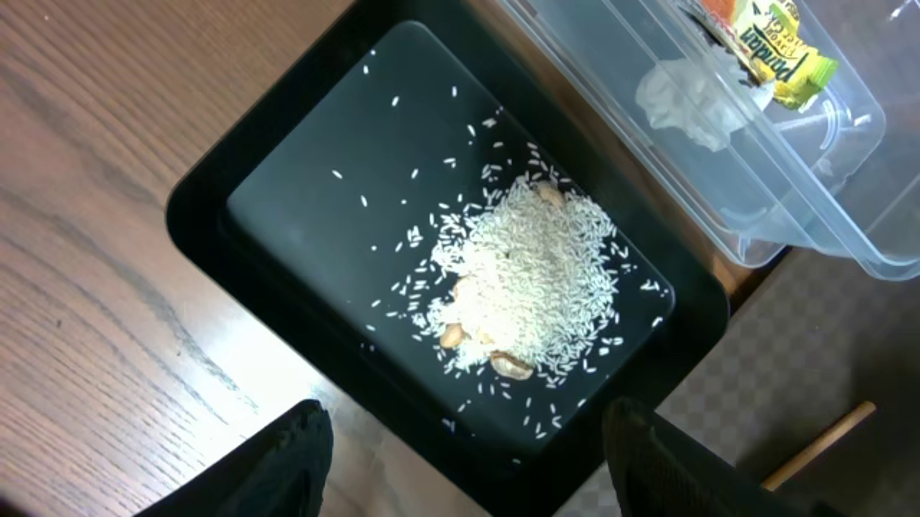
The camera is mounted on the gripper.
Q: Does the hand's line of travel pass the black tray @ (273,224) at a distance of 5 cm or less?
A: No.
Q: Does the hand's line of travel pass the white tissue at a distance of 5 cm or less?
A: No.
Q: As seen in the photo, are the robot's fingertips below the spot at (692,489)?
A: No.
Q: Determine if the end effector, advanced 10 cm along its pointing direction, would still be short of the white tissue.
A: Yes.
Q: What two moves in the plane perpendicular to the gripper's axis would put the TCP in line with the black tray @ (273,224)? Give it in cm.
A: 11.0 cm left / 2.9 cm down.
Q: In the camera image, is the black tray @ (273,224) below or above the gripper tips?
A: Above.
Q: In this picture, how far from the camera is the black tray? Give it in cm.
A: 27.0 cm.
